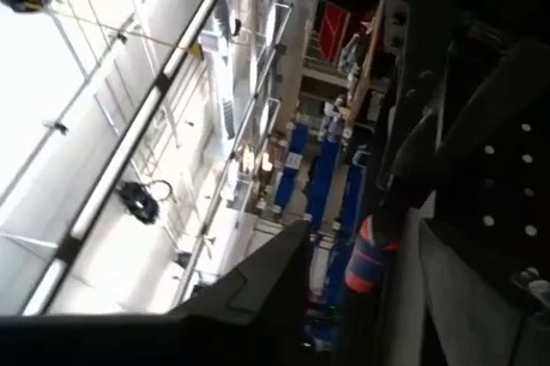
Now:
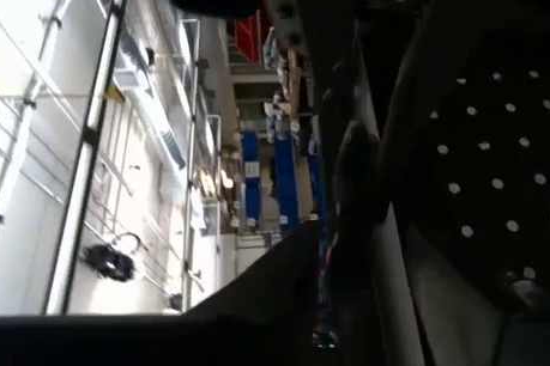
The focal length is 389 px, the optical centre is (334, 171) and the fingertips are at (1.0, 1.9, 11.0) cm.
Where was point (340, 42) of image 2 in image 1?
[438, 56]
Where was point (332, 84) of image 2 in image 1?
[416, 87]
